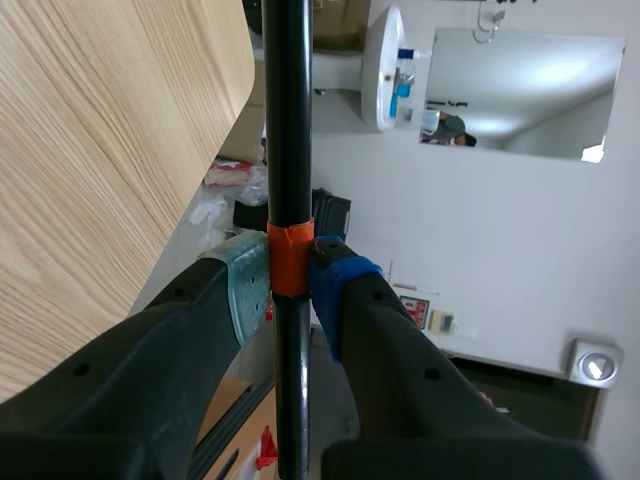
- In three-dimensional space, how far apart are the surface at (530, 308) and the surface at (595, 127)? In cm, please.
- Close to 98.8 cm.
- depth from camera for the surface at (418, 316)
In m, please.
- 2.266 m.
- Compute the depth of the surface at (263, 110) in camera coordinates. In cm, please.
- That's 174.5 cm.
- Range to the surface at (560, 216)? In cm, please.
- Around 203.1 cm.
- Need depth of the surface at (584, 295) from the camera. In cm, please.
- Depth: 204.5 cm.
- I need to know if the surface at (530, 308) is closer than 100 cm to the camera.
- no
